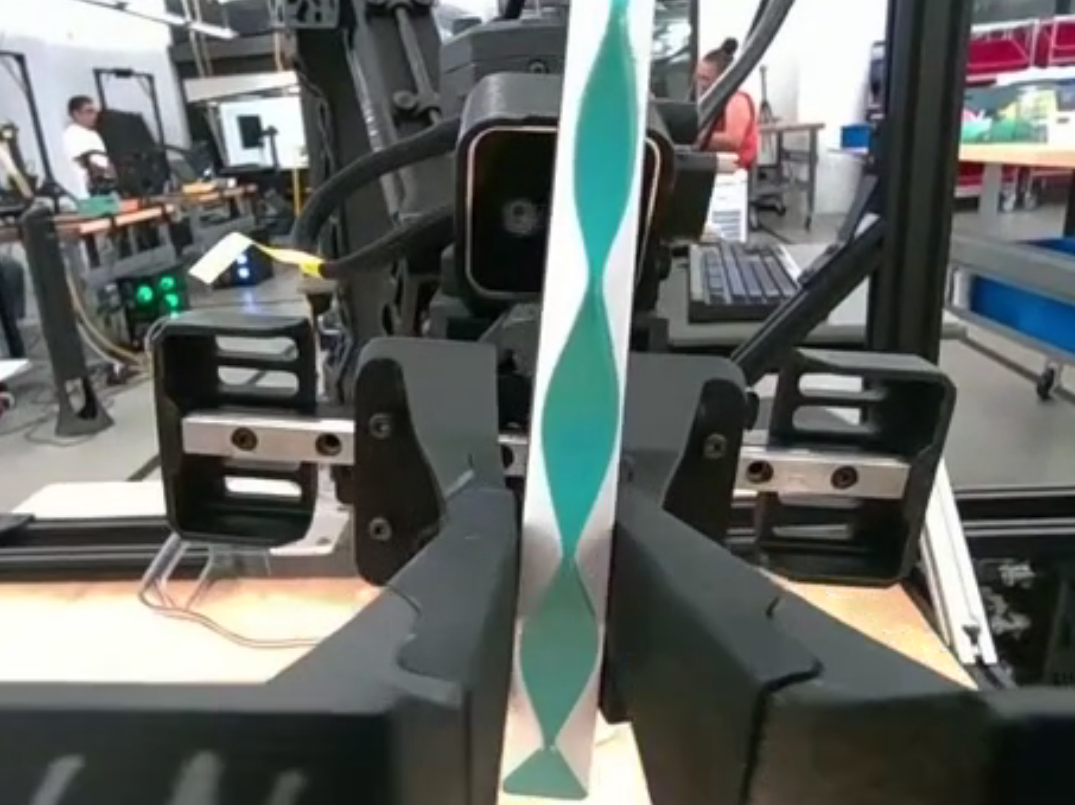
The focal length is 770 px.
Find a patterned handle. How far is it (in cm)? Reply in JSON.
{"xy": [554, 590], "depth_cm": 9.5}
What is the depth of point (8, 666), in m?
0.507
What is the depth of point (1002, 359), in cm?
366.2
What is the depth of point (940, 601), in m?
0.477
